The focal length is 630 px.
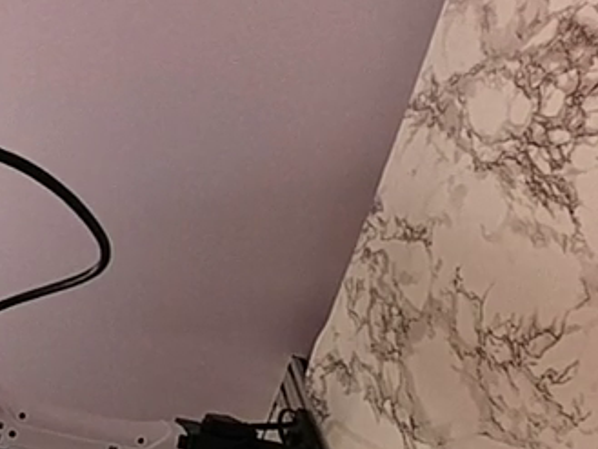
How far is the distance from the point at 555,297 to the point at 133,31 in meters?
0.55

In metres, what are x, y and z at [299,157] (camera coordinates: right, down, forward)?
(0.000, -0.080, 0.742)

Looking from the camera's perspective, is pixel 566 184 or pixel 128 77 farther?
pixel 128 77

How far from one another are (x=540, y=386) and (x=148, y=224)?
0.52 metres

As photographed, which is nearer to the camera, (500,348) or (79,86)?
(500,348)

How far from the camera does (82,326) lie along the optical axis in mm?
748

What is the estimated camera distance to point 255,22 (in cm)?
70.3

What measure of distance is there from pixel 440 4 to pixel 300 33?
0.583 ft

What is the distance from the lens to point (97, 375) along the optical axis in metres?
0.77

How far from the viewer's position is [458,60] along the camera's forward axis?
1.924 feet

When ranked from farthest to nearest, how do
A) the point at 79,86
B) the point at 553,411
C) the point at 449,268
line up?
the point at 79,86, the point at 449,268, the point at 553,411

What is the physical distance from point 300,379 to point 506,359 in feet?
1.37

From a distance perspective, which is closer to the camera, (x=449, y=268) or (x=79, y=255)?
(x=449, y=268)

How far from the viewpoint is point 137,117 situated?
2.306ft

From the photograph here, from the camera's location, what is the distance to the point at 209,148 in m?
0.72

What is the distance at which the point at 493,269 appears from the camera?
421 millimetres

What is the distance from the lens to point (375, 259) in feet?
2.11

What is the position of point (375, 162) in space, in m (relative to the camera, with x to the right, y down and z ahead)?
(0.092, -0.075, 0.755)

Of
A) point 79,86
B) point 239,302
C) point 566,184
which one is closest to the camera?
point 566,184

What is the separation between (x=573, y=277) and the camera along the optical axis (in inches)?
13.16

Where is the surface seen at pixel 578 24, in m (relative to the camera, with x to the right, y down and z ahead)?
(0.197, -0.146, 0.402)

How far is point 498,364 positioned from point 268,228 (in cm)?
42.1

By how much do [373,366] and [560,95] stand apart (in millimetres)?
297
